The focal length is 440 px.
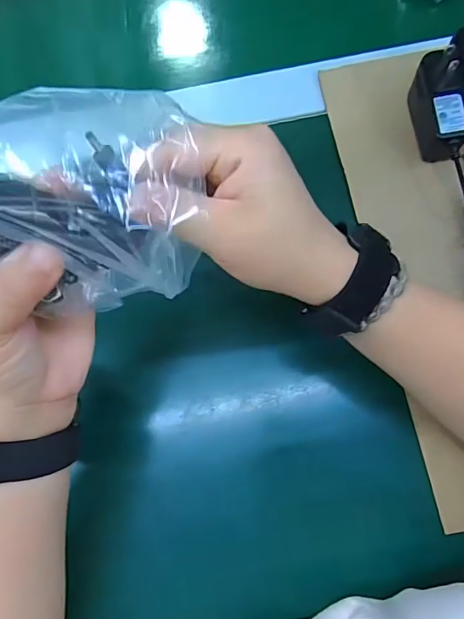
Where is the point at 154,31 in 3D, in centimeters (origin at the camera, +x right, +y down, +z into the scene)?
(-7.5, -27.2, 45.3)

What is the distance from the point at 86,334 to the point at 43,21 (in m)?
0.368

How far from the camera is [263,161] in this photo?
0.617 ft

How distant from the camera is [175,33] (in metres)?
0.461

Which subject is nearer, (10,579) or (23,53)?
(10,579)

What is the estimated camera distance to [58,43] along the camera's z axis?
1.435ft

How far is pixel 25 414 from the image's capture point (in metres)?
0.221

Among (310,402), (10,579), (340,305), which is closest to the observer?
(340,305)

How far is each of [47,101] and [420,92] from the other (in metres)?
0.302

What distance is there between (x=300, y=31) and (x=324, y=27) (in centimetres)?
3.8

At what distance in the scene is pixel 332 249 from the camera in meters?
0.211

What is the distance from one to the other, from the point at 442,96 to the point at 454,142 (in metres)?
0.036

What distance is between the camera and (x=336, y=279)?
21.3cm

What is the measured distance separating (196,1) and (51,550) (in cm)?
51.4

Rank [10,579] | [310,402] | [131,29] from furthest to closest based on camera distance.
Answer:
[131,29], [310,402], [10,579]

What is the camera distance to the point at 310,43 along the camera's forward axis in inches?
23.15

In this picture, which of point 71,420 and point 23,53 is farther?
point 23,53

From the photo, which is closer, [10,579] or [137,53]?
[10,579]

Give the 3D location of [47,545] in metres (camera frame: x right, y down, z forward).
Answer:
(-0.111, 0.143, 0.259)

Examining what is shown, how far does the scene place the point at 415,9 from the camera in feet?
1.488

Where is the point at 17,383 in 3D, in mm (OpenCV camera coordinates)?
(-101, 35, 208)

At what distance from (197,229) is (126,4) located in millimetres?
362

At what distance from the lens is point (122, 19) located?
17.37 inches
